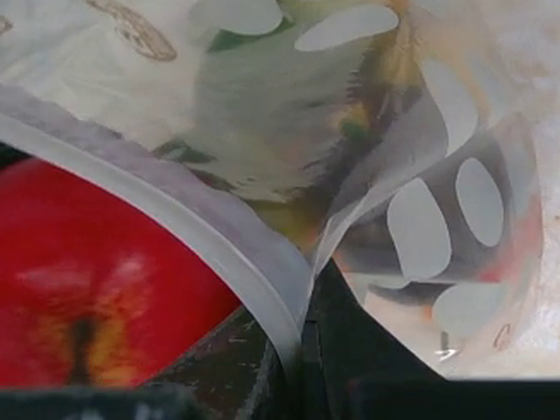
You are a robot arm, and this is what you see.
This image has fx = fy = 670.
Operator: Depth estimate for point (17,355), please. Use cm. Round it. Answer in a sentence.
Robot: In camera coordinates, point (17,355) has a depth of 13 cm.
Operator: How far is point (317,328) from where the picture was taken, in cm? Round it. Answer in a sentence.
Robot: Point (317,328) appears at a camera distance of 10 cm.
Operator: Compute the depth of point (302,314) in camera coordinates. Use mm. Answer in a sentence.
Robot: From the viewpoint of this photo, point (302,314) is 103 mm away.
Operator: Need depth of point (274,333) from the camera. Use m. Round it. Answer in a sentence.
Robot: The range from the camera to point (274,333) is 0.10 m.
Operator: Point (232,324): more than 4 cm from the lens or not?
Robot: yes
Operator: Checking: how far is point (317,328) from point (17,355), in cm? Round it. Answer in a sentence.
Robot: The actual distance between point (317,328) and point (17,355) is close to 7 cm.
